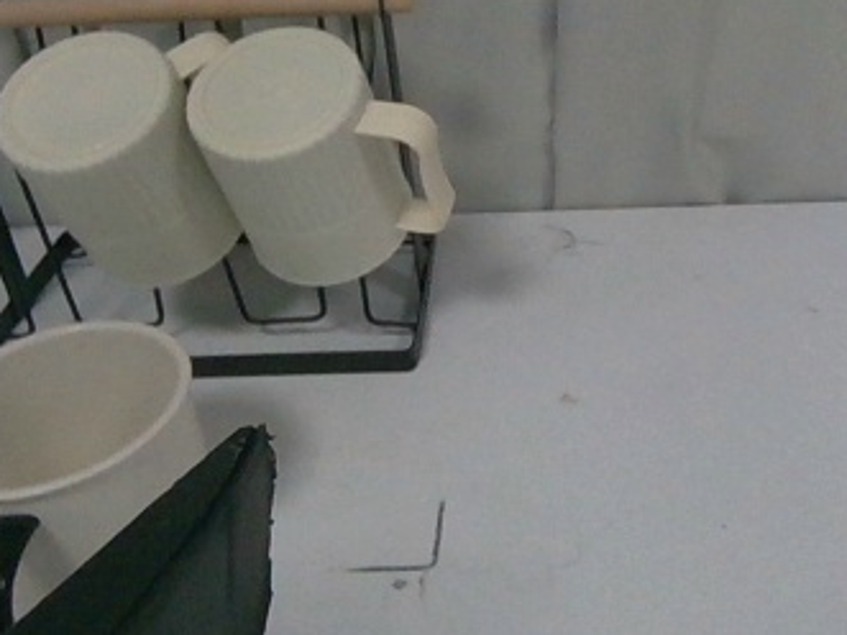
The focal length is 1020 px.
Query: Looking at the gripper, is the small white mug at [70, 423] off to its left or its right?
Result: left
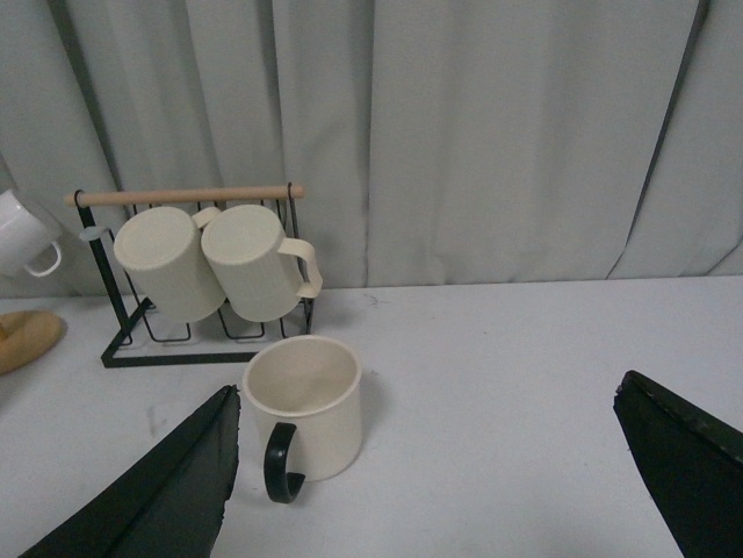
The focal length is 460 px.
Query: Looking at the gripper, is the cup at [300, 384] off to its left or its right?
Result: left
